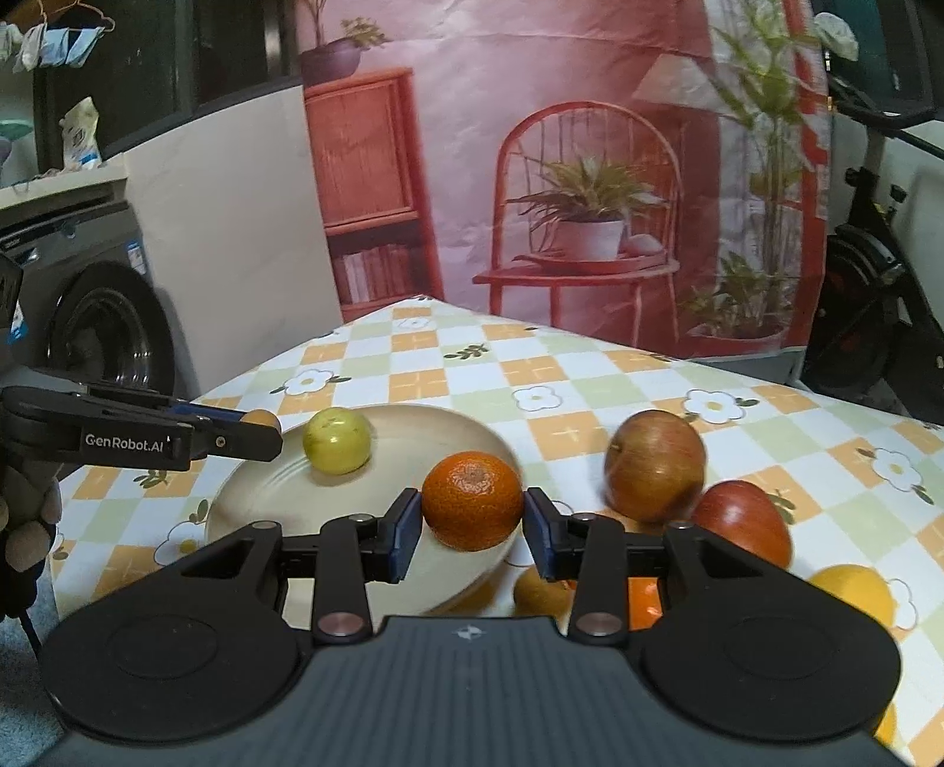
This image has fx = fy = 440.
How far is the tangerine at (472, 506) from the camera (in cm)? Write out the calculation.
Real size ≈ 3.2 cm
Edge pixels: (472, 451), (472, 550)
Apparent size = 550 - 451 = 99 px
Distance from the camera = focal length * real size / apparent size = 440 * 3.2 / 99 = 14.2 cm
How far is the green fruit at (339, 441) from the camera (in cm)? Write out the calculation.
Real size ≈ 4.8 cm
Edge pixels: (302, 441), (371, 441)
Apparent size = 371 - 302 = 69 px
Distance from the camera = focal length * real size / apparent size = 440 * 4.8 / 69 = 30.6 cm
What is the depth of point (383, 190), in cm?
75.3
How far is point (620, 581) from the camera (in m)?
0.068
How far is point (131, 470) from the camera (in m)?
0.323
